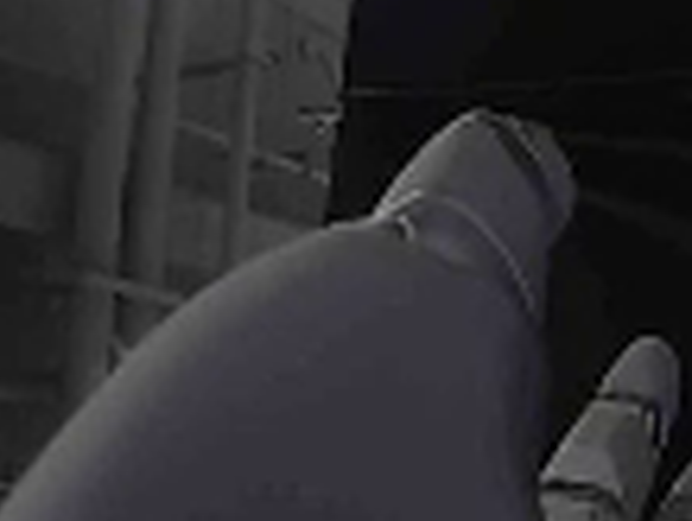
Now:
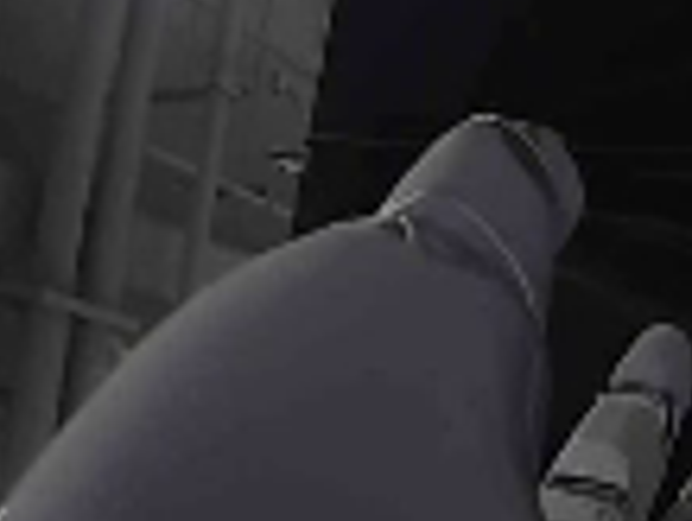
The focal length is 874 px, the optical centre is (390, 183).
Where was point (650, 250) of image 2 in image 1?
[685, 172]
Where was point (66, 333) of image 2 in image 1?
[110, 314]
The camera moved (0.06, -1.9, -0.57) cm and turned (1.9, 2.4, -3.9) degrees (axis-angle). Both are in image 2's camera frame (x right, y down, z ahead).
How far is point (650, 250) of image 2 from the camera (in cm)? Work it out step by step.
Match in image 1: (685, 172)
Lens distortion: too large to triangulate
Estimated depth ≈ 106.4 cm
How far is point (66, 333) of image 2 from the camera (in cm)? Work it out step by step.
Match in image 1: (110, 314)
Lens distortion: too large to triangulate
Estimated depth ≈ 199.7 cm
